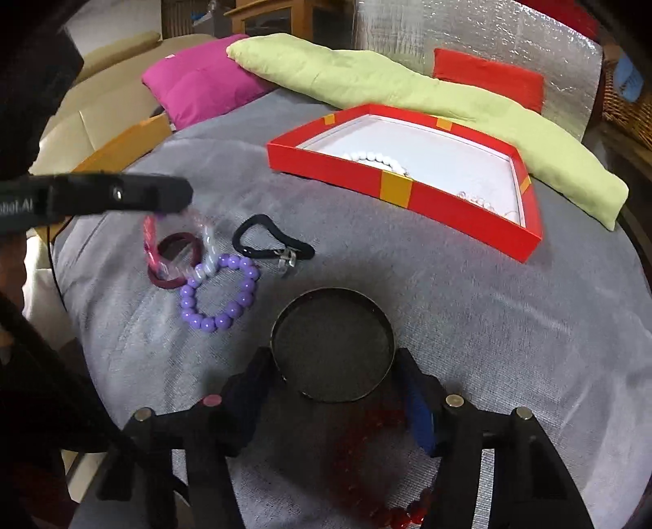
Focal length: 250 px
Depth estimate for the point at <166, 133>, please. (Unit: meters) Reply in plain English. The point at <166, 133> has a depth from the camera of 0.376 m.
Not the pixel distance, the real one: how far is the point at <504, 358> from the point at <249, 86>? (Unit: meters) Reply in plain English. As the crow flies, the point at <504, 358> to the point at <249, 86> is 0.662 m.
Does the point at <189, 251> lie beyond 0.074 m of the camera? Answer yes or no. Yes
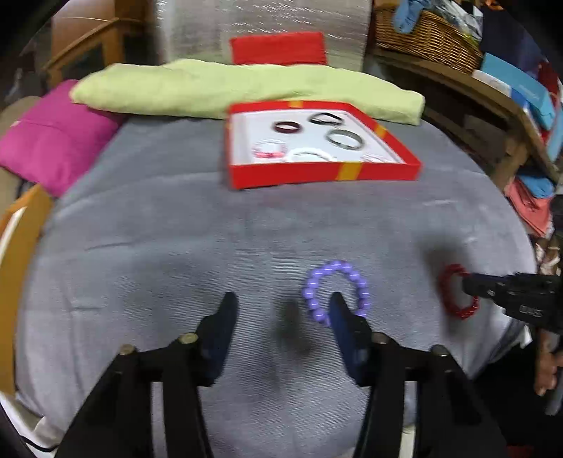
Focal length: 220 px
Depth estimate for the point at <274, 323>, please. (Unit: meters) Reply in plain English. The point at <274, 323> has a depth from the camera of 0.150 m.
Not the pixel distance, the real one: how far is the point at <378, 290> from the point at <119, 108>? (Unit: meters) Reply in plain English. As the crow flies, the point at <378, 290> to the point at <119, 108> is 0.550 m.
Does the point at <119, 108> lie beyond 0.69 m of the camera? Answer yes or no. No
